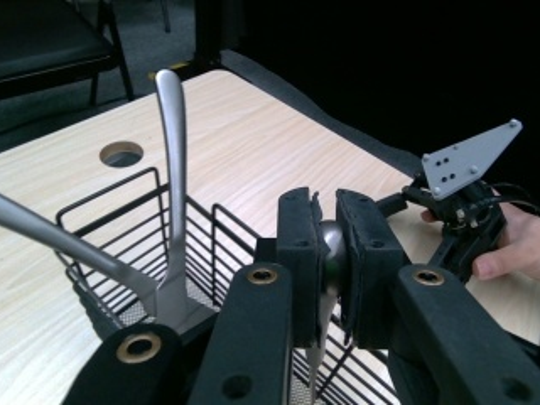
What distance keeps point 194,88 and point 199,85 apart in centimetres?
1.2

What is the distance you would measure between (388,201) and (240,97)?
11.35 inches

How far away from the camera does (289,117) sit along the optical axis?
1.772 feet

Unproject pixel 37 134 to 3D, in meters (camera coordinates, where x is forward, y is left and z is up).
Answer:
(1.361, 0.828, 0.245)

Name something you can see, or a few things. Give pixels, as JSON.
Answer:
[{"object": "metal utensil handle", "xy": [329, 253]}]

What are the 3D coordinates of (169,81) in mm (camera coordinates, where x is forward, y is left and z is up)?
(229, 61, 74)

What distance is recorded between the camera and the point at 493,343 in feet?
0.171

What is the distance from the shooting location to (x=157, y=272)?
0.343m

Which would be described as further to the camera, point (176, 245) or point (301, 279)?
point (176, 245)

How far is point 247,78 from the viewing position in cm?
158.6

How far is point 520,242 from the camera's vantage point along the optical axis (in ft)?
1.032

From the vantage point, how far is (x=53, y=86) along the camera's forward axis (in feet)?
3.262

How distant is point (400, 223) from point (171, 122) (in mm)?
297

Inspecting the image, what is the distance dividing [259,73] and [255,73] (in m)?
0.016

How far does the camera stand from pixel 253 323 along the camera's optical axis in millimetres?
59

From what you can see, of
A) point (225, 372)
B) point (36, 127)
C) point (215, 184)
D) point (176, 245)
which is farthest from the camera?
point (36, 127)

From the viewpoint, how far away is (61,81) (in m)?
0.997

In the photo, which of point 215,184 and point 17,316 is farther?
point 215,184
